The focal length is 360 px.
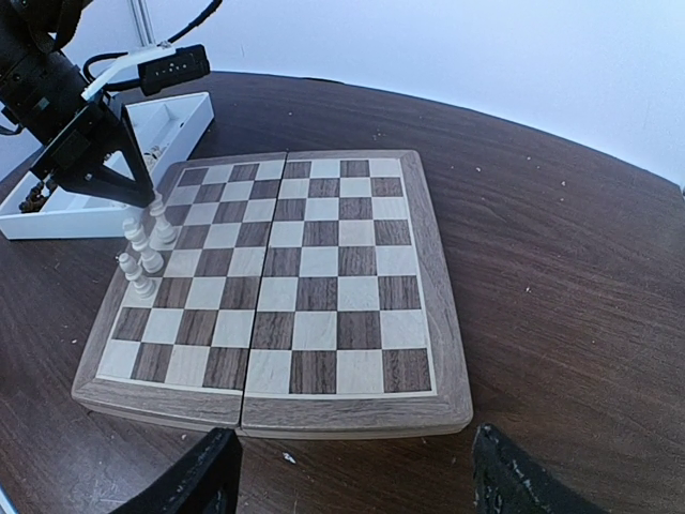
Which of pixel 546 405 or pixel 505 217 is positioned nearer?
pixel 546 405

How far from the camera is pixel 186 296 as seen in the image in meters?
0.263

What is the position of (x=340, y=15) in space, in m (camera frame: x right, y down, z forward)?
(-0.011, -0.396, 0.516)

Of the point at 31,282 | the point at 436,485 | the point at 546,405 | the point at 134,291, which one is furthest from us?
the point at 31,282

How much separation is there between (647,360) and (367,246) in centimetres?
27.0

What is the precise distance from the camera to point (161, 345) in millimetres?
234

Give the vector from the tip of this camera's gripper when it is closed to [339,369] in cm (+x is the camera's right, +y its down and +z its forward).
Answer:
(-0.7, 1.9, 13.1)

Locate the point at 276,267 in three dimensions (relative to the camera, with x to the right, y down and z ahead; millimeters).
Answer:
(-55, 10, 280)

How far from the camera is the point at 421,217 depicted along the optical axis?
31.4 centimetres

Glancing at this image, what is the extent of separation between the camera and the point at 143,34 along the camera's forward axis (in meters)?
0.692

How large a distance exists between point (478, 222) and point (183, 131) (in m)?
0.374

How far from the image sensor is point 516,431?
0.211 meters

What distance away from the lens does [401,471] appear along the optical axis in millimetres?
200

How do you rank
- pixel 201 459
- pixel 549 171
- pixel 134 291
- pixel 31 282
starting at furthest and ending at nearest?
1. pixel 549 171
2. pixel 31 282
3. pixel 134 291
4. pixel 201 459

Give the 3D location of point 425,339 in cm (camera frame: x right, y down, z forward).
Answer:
(5.2, 5.8, 23.6)

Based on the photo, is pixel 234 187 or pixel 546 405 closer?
pixel 546 405

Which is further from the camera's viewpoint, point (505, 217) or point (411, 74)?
point (411, 74)

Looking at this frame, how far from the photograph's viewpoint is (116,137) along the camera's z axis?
0.210m

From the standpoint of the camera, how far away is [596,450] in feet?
0.630

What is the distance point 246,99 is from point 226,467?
0.585 m

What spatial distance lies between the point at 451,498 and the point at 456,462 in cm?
2.5

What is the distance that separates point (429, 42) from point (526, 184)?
0.918 ft

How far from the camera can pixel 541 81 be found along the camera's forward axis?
1.472 ft

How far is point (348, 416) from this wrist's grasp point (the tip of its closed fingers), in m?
0.118

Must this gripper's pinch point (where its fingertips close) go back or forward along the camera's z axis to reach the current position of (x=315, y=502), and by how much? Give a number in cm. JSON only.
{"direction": "forward", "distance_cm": 9.5}

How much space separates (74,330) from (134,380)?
0.118 meters

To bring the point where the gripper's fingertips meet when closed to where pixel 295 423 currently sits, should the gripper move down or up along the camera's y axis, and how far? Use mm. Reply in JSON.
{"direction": "down", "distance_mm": 46}
